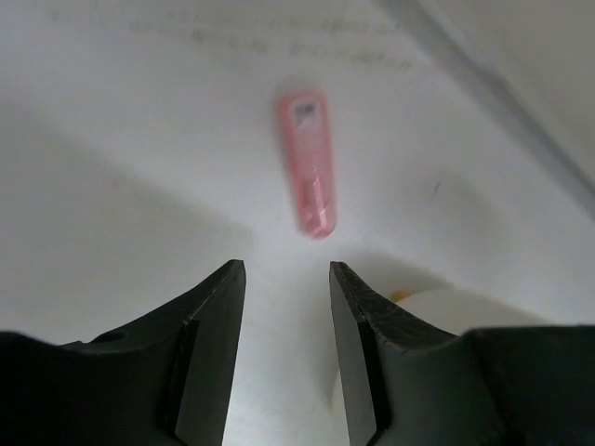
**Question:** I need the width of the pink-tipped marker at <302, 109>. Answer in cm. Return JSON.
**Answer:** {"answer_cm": 2.6}

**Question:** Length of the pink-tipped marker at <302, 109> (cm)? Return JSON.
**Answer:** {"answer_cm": 8.9}

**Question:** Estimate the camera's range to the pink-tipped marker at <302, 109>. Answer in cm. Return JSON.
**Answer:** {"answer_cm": 21.5}

